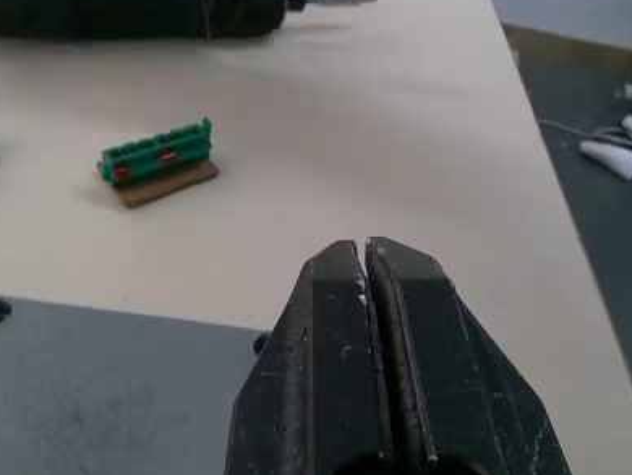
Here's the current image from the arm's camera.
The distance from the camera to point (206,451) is 0.113 m.
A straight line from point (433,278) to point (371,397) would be 0.020 m long.
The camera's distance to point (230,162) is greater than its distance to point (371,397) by 0.194 m.
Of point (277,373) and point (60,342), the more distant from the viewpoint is point (60,342).
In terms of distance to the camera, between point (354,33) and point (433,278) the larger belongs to point (354,33).
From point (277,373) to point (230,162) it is 0.198 m.
